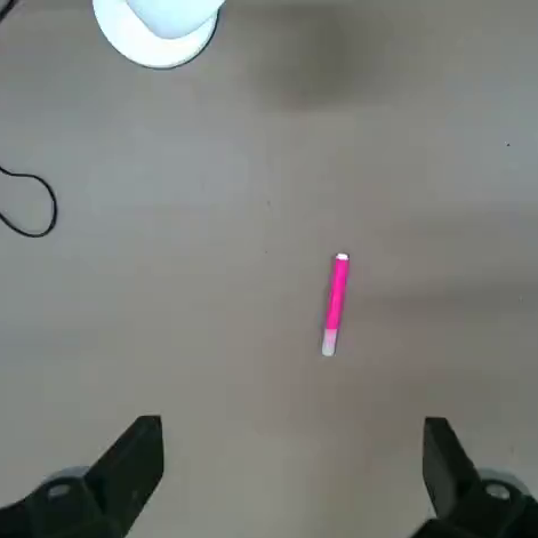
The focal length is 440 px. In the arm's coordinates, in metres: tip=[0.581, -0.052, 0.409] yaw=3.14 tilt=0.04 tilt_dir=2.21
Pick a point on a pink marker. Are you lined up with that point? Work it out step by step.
Pink marker: at (338, 280)
Where the gripper would land: (311, 269)
Error right in the picture: about 0.034 m
Error up in the picture: about -0.013 m
Picture right, in the arm's axes = (cos(yaw), sin(yaw)) = (cos(3.14), sin(3.14)) = (-1.000, 0.002)
Picture up, in the arm's axes = (-sin(yaw), cos(yaw)) = (-0.002, -1.000)
Move = error right * picture right + error up * picture up = 0.034 * (-1.000, 0.002) + (-0.013) * (-0.002, -1.000) = (-0.034, 0.013) m
Target = tip + move = (0.581, -0.052) + (-0.034, 0.013) = (0.547, -0.039) m
Distance to move = sqrt((-0.034)^2 + 0.013^2) = 0.036 m
Lined up (within 0.02 m)? 0.036 >= 0.02, so no
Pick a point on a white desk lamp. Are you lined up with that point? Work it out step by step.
White desk lamp: at (155, 33)
Where the gripper would land: (311, 269)
Error right in the picture: about -0.094 m
Error up in the picture: about 0.187 m
Picture right, in the arm's axes = (cos(yaw), sin(yaw)) = (cos(3.14), sin(3.14)) = (-1.000, 0.002)
Picture up, in the arm's axes = (-sin(yaw), cos(yaw)) = (-0.002, -1.000)
Move = error right * picture right + error up * picture up = -0.094 * (-1.000, 0.002) + 0.187 * (-0.002, -1.000) = (0.094, -0.187) m
Target = tip + move = (0.581, -0.052) + (0.094, -0.187) = (0.675, -0.239) m
Distance to move = sqrt(0.094^2 + (-0.187)^2) = 0.209 m
Lined up (within 0.02 m)? 0.209 >= 0.02, so no
